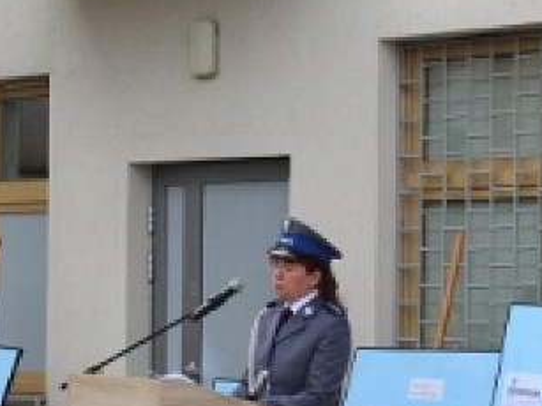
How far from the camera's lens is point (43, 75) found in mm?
15963

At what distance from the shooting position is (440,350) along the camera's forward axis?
12376mm

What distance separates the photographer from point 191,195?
14.8 meters

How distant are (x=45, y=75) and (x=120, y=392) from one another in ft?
20.7

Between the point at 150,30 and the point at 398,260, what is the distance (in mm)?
2423

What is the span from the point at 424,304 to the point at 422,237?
33 cm

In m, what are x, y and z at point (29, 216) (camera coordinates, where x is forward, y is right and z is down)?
(16.28, -1.45, 0.08)

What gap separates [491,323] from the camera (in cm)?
1287

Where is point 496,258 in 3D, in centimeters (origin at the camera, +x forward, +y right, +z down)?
(1283, 108, 26)

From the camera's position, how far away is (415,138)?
13.3 metres

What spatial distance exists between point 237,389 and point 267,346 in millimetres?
1981

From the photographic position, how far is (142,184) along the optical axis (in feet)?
49.6

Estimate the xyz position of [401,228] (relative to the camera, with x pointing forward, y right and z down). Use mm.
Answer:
(13300, 644, 126)

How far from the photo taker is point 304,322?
33.0 ft

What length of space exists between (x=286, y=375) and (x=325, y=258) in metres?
0.47

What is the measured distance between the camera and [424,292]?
1322 centimetres

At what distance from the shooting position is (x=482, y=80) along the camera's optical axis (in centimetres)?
1295
